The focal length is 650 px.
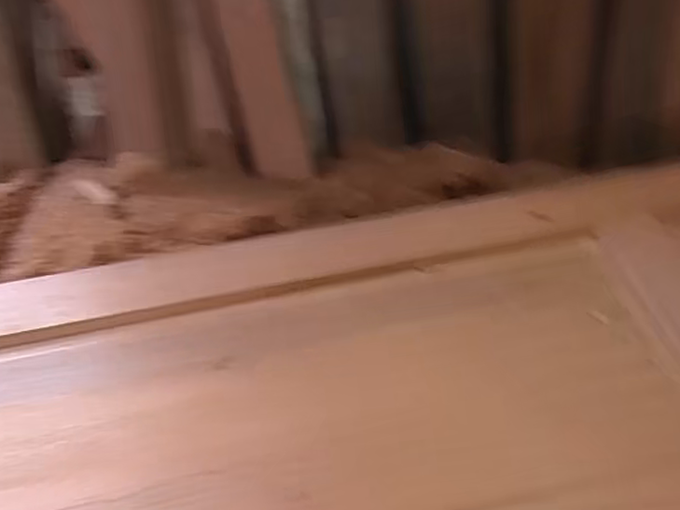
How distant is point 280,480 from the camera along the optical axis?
0.777 m

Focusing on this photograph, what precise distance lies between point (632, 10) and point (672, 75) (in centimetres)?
18.5

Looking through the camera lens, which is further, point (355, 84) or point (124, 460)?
point (355, 84)

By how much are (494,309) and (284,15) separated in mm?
669

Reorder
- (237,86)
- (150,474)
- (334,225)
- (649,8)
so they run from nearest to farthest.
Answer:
1. (150,474)
2. (334,225)
3. (237,86)
4. (649,8)

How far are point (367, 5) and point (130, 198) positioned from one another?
0.550 m

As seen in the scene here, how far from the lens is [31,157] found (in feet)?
4.389

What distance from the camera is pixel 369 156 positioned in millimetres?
1292

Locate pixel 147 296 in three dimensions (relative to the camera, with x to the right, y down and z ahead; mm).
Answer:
(-291, 63, 958)

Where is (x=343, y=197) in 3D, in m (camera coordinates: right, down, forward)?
(0.004, -0.100, 1.180)

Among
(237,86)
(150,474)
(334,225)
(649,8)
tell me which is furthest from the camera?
(649,8)

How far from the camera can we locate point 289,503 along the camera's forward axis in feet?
2.473

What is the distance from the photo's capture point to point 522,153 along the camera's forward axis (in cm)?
142.8

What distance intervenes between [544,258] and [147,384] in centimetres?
58.3

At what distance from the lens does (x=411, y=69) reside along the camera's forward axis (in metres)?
1.278

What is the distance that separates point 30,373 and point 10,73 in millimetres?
705

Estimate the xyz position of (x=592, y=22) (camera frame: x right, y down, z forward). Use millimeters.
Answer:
(490, -448, 1360)

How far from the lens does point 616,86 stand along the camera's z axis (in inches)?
55.67

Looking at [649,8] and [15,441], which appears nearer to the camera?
[15,441]

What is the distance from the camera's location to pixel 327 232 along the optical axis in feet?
3.502

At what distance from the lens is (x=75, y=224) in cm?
111.5

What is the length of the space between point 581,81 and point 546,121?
99 mm

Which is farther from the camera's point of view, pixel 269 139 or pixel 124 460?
pixel 269 139
